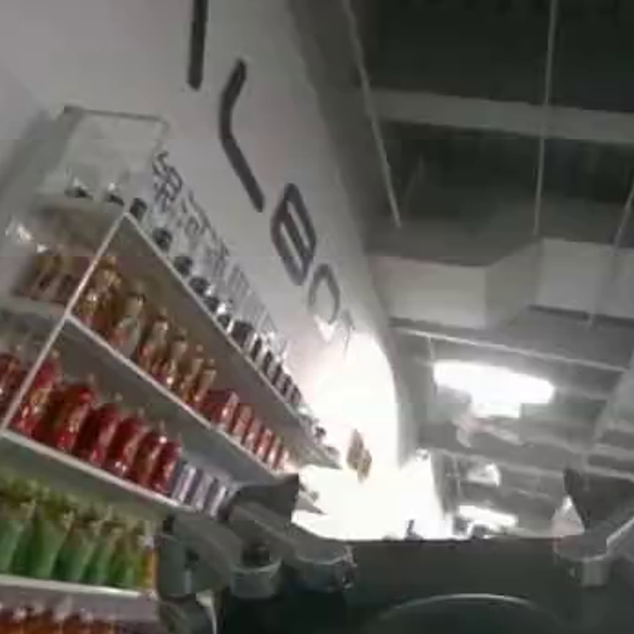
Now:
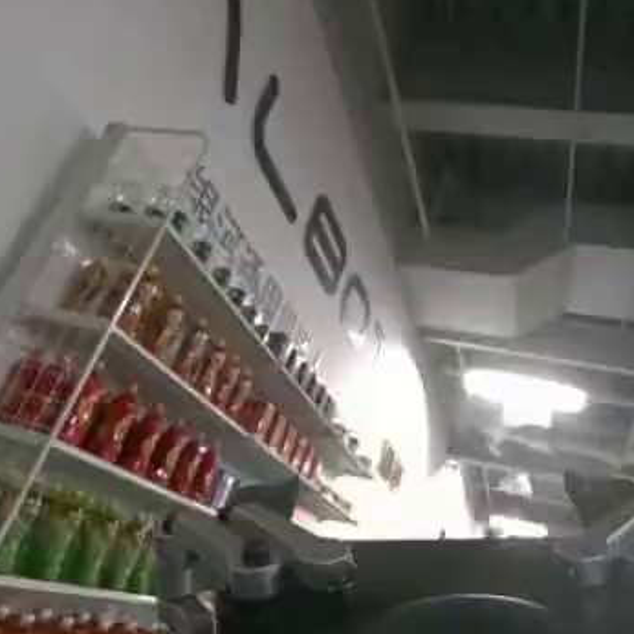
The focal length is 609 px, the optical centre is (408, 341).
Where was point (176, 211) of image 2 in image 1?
[135, 198]
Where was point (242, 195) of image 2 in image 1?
[207, 182]
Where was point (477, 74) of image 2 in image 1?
[448, 65]
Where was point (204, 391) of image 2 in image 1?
[164, 381]
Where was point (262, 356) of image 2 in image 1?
[226, 346]
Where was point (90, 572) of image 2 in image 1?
[44, 564]
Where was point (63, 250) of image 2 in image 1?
[16, 236]
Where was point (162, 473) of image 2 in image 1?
[120, 464]
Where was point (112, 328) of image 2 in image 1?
[67, 317]
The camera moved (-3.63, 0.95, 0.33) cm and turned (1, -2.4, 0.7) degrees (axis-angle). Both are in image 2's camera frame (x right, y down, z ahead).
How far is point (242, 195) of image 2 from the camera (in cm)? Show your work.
Same point in image 1: (207, 182)
Lens distortion: small
Without the rotation = (207, 182) rotated by (-1, 2.4, -0.7) degrees = (234, 198)
Disparity in x = 234 - 242 = -8 px, too small to triangulate
Estimated depth ≈ 271.4 cm
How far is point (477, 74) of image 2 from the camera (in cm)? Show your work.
Same point in image 1: (448, 65)
Lens distortion: small
Without the rotation = (448, 65) rotated by (-1, 2.4, -0.7) degrees = (470, 76)
Disparity in x = 470 - 477 = -7 px, too small to triangulate
Estimated depth ≈ 358.6 cm
